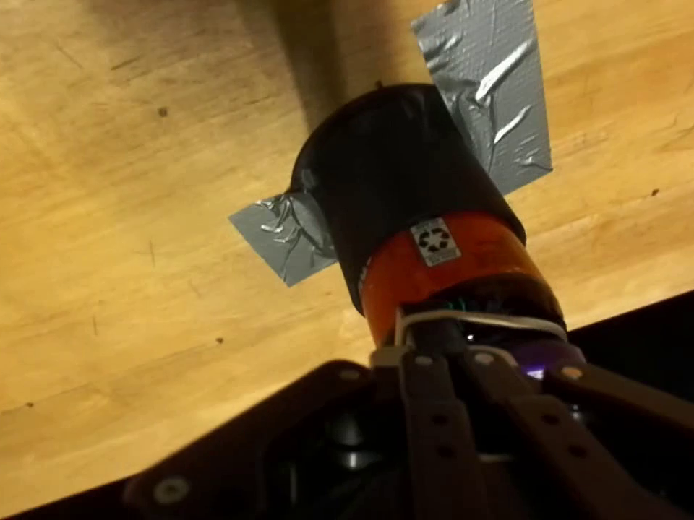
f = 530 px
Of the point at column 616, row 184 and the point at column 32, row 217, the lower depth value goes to the point at column 32, row 217.
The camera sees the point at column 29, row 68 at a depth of nineteen centimetres.
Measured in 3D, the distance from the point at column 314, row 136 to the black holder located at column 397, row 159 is four centimetres.
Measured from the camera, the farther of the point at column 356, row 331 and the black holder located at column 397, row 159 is the point at column 356, row 331.
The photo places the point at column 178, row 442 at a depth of forty-two centimetres.
